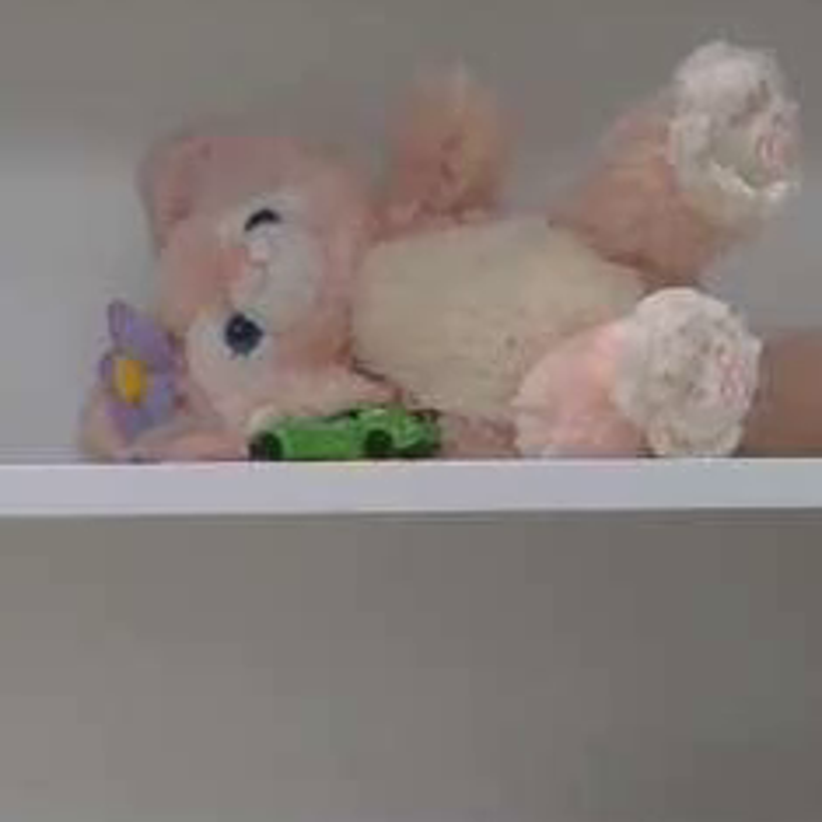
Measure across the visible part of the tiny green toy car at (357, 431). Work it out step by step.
Actual span ≈ 7.4 cm
Opposite edges: (260, 431), (438, 431)
Span in pixels = 438 - 260 = 178 px
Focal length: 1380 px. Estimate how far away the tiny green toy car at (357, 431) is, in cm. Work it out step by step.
Depth = focal length * actual span / span in pixels = 1380 * 7.4 / 178 = 57.4 cm
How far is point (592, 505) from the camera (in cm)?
49.5
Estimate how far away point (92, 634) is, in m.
0.725
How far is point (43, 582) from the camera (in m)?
0.722
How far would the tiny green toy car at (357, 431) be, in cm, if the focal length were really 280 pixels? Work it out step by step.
Depth = focal length * actual span / span in pixels = 280 * 7.4 / 178 = 11.6 cm
